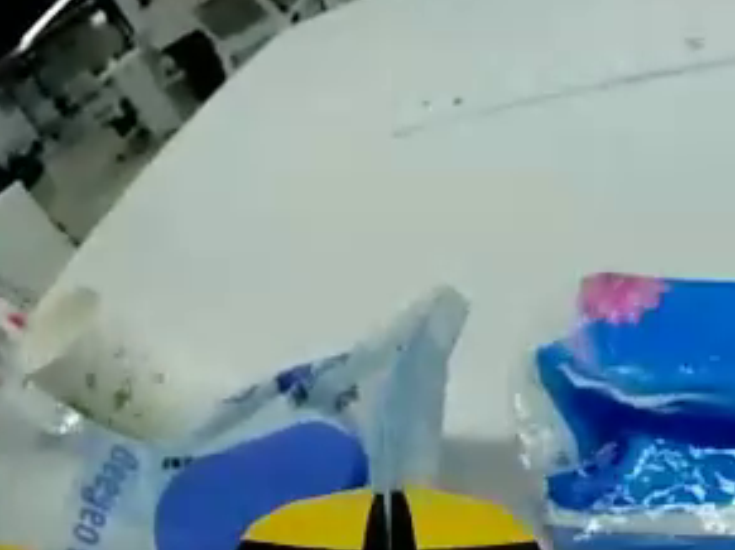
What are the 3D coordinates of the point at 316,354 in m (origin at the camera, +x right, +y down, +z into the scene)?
(-0.027, 0.043, 0.289)

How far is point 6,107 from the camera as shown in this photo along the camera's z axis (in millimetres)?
4113

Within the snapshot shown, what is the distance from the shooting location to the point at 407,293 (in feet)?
0.95

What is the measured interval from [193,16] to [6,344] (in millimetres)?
2888

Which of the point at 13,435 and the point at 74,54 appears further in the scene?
the point at 74,54

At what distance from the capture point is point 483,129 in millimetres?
380

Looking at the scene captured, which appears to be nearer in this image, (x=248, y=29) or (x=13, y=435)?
(x=13, y=435)

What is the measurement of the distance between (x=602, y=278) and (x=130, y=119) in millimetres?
4410

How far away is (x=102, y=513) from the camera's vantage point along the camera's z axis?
0.21 meters

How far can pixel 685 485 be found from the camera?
0.14 meters

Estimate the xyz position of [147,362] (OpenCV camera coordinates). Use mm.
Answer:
(-133, 54, 303)

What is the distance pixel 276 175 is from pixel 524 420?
362 millimetres

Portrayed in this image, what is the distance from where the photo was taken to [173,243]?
1.623 ft

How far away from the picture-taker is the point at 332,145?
19.14 inches

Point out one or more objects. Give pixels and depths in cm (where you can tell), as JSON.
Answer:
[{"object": "packet", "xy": [263, 475]}, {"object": "blue tissue pack", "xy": [733, 412], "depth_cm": 14.0}, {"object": "table", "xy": [602, 152], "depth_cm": 29.8}]

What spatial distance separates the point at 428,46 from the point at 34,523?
1.981 ft

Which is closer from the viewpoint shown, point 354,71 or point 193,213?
point 193,213

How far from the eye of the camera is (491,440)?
20.4cm
